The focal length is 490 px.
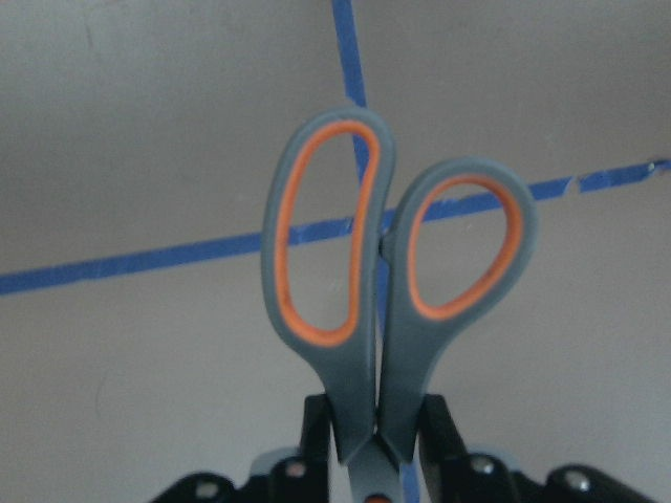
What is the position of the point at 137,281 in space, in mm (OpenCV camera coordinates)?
(-100, 15, 244)

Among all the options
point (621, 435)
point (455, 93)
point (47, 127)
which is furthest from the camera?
point (621, 435)

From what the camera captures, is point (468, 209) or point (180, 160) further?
point (468, 209)

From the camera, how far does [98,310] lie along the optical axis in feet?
0.797

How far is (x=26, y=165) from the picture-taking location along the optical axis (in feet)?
0.762

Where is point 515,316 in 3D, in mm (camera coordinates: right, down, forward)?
(99, 37, 272)

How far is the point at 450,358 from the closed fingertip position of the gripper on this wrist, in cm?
12.0

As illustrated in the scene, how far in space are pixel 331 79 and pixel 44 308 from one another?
7.20 inches

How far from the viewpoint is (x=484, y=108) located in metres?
0.259

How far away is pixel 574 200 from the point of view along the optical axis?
10.66 inches

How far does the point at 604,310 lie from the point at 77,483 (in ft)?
0.988

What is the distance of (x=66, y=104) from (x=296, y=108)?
109 millimetres

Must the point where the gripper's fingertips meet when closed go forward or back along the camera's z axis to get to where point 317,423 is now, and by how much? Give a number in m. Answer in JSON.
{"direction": "back", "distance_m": 0.022}

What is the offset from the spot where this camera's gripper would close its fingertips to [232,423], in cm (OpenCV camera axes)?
(-6.7, 3.3, 9.6)

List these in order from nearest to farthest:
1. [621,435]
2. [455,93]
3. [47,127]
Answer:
1. [47,127]
2. [455,93]
3. [621,435]

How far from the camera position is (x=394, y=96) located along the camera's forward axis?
0.828 feet

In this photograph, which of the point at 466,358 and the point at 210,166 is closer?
the point at 210,166

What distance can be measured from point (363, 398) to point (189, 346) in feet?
0.448

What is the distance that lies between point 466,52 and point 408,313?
0.174m

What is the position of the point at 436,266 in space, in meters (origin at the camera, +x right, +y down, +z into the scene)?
(0.054, 0.008, 0.264)

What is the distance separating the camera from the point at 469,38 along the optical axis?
0.255 metres

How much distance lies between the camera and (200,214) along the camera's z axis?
24.5 centimetres

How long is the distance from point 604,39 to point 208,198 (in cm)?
22.9

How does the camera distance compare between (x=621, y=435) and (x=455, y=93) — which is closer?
(x=455, y=93)

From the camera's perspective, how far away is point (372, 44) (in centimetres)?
24.8

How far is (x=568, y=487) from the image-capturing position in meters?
0.102

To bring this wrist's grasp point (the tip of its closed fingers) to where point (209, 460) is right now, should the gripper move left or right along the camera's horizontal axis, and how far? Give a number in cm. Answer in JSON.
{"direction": "left", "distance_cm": 7.9}
